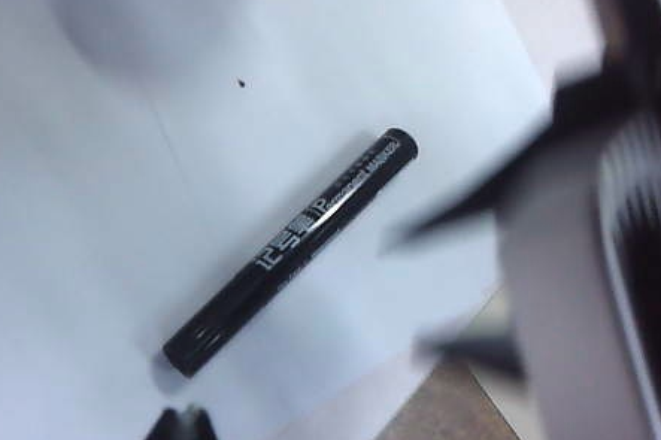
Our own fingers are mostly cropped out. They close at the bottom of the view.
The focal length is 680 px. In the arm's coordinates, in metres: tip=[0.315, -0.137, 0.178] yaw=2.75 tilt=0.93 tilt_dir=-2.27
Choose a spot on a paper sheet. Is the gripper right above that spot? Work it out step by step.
Paper sheet: at (78, 166)
Spot straight below the gripper: (49, 421)
Offset right in the picture ≈ -0.002 m
Offset up in the picture ≈ 0.088 m
Picture right, in the arm's axes = (cos(yaw), sin(yaw)) = (cos(2.75), sin(2.75)) = (-0.924, 0.382)
Picture up, in the arm's axes = (-sin(yaw), cos(yaw)) = (-0.382, -0.924)
Move = offset right · picture right + offset up · picture up = -0.002 · (-0.924, 0.382) + 0.088 · (-0.382, -0.924) = (-0.032, -0.082) m
Target = tip + move = (0.315, -0.137) + (-0.032, -0.082) = (0.283, -0.219) m
Distance to move = √((-0.032)² + (-0.082)²) = 0.088 m
Lined up (within 0.02 m)? 0.088 ≥ 0.02, so no
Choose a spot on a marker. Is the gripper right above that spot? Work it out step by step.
Marker: at (282, 257)
Spot straight below the gripper: (49, 421)
Offset right in the picture ≈ 0.076 m
Offset up in the picture ≈ 0.060 m
Picture right, in the arm's axes = (cos(yaw), sin(yaw)) = (cos(2.75), sin(2.75)) = (-0.924, 0.382)
Picture up, in the arm's axes = (-sin(yaw), cos(yaw)) = (-0.382, -0.924)
Move = offset right · picture right + offset up · picture up = 0.076 · (-0.924, 0.382) + 0.060 · (-0.382, -0.924) = (-0.093, -0.026) m
Target = tip + move = (0.315, -0.137) + (-0.093, -0.026) = (0.222, -0.163) m
Distance to move = √((-0.093)² + (-0.026)²) = 0.097 m
Lined up (within 0.02 m)? 0.097 ≥ 0.02, so no
